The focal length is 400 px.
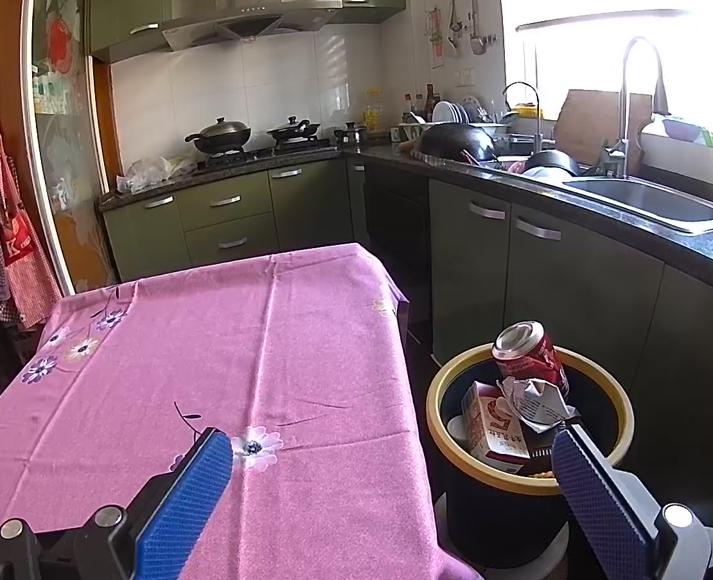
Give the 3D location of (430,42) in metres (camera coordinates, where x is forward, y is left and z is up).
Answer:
(1.862, -0.377, 1.383)

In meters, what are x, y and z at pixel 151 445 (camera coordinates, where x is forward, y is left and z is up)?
(0.318, 0.197, -0.141)

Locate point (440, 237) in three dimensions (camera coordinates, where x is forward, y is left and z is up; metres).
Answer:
(1.202, -0.259, 0.164)

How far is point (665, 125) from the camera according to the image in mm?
814

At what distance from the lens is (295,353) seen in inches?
17.26

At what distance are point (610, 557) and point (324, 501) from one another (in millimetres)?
233

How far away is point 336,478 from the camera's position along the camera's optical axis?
0.28 meters

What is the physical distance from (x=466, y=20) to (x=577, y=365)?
1811mm

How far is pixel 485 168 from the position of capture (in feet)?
3.34

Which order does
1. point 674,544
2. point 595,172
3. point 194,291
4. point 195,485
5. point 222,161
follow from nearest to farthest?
point 674,544
point 195,485
point 194,291
point 595,172
point 222,161

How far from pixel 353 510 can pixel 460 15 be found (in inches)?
81.70

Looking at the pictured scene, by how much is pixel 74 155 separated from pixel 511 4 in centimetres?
205.1

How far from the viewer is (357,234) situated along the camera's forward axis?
206.5cm

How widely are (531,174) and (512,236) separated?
0.713 feet

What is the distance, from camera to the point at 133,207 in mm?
1727

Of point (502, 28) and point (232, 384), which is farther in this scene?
point (502, 28)

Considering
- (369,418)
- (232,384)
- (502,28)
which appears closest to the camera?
(369,418)

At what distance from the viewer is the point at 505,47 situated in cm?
138.9

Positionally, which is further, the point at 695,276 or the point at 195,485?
the point at 695,276

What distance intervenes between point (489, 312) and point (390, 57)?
1.95 metres

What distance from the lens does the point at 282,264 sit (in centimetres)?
65.5

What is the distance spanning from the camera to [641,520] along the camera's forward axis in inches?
2.15

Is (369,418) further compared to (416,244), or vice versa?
(416,244)
